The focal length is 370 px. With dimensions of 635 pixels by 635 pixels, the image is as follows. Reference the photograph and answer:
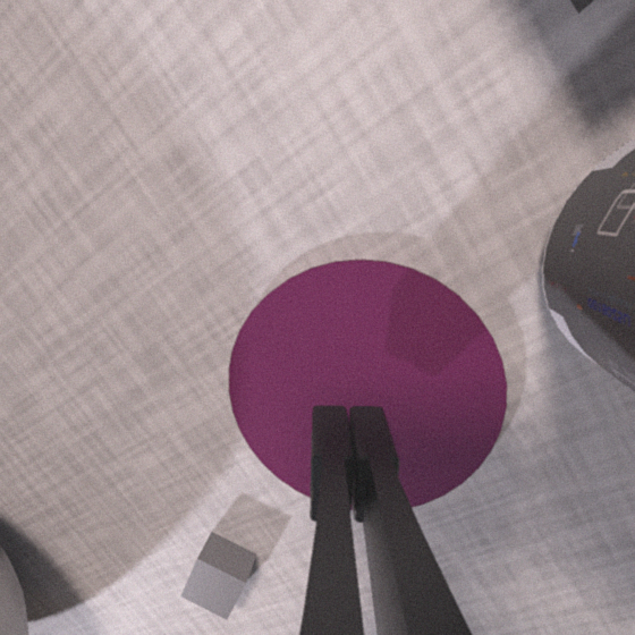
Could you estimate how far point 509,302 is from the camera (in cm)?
10.9

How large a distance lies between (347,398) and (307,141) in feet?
0.260

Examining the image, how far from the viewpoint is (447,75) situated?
96 mm

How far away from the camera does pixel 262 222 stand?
0.376 feet

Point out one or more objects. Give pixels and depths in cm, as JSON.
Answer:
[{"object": "block", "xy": [219, 575], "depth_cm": 14.3}, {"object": "coaster", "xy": [370, 360], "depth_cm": 11.7}]

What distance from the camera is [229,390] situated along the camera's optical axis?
129mm

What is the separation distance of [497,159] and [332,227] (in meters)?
0.047

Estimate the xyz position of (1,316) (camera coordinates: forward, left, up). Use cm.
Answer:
(14.2, 12.0, 0.0)

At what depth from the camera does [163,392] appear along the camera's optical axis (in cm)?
13.9

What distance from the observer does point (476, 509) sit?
5.12 inches

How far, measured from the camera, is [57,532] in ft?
0.560

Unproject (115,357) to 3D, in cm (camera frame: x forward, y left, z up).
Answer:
(13.8, 7.5, -1.5)

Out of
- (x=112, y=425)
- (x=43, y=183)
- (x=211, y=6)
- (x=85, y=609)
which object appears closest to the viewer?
(x=211, y=6)

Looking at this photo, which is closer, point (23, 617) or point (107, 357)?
point (107, 357)

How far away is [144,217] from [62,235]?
0.032 metres

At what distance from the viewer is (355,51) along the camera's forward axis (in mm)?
98

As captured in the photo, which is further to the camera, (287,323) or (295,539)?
(295,539)

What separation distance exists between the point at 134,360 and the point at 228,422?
41mm
